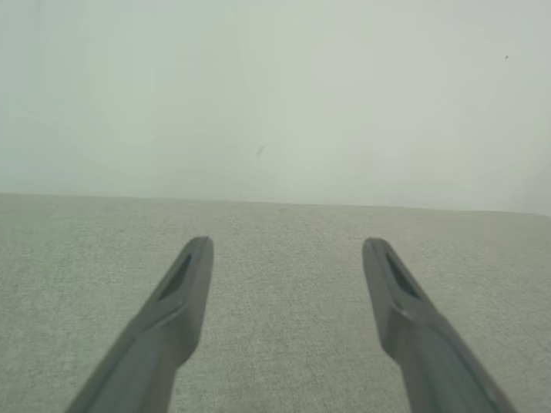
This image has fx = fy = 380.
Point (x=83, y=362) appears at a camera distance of 16.4 centimetres.
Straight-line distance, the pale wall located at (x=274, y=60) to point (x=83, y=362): 43.0 centimetres.
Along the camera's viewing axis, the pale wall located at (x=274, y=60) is 49.6 centimetres out.
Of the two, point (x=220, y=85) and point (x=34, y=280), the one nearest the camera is point (x=34, y=280).
